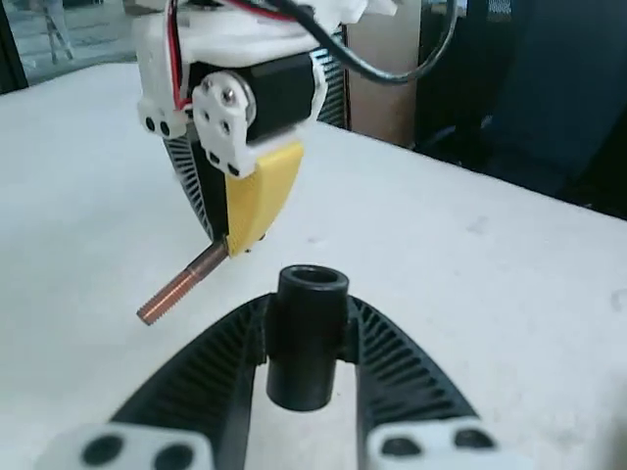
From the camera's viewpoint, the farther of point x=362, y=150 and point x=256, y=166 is point x=362, y=150.
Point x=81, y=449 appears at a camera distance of 7 cm.
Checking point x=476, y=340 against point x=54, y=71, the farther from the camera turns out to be point x=54, y=71.
